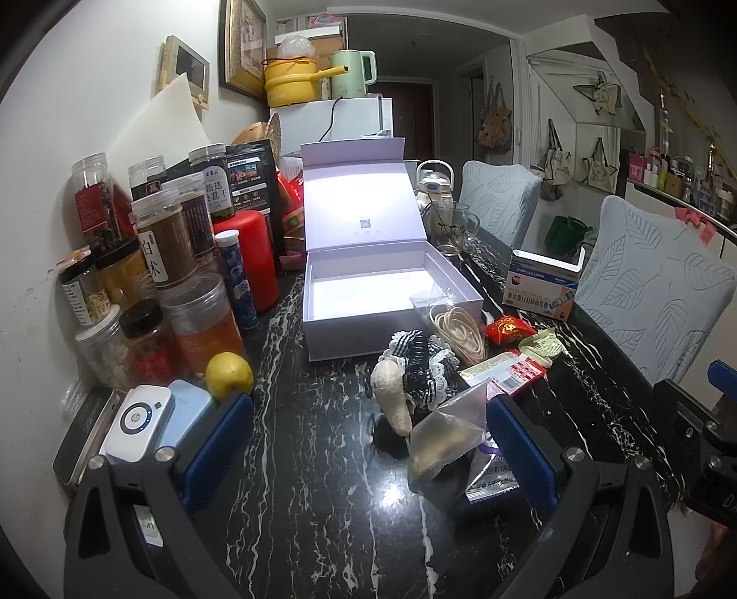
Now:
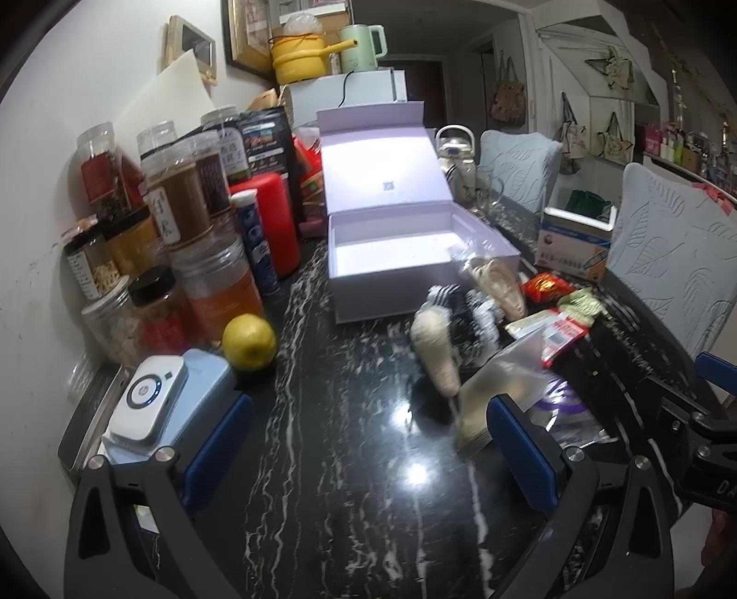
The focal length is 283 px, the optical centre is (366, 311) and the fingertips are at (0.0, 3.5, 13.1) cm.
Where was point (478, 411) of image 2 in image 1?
[428, 449]
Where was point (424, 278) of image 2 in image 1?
[390, 322]
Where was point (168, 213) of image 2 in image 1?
[157, 255]
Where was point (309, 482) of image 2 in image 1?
[281, 504]
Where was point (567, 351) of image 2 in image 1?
[523, 392]
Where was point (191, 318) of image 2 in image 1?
[177, 351]
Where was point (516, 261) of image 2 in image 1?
[479, 305]
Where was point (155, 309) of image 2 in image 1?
[145, 343]
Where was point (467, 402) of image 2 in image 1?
[417, 442]
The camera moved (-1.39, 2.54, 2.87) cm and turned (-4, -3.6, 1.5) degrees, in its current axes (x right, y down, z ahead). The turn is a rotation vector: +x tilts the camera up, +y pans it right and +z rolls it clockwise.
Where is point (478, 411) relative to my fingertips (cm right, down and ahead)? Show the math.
In image 1: (428, 449)
Lens distortion: too large to triangulate
Depth ≈ 16.3 cm
Right of the camera ≈ 7.2 cm
Down from the camera ≈ 6.4 cm
From the fingertips = (right, down, depth) - fingertips = (7.2, 6.4, 16.3) - (0.0, 3.5, 13.1) = (7.2, 2.9, 3.2) cm
Is that point where the fingertips would close? no
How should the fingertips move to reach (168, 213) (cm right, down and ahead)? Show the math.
In image 1: (157, 255)
Lens distortion: too large to triangulate
Depth ≈ 21.4 cm
Right of the camera ≈ -19.3 cm
Down from the camera ≈ -9.5 cm
From the fingertips = (right, down, depth) - fingertips = (-19.3, -9.5, 21.4) - (0.0, 3.5, 13.1) = (-19.3, -13.0, 8.3) cm
Is that point where the fingertips would close? no
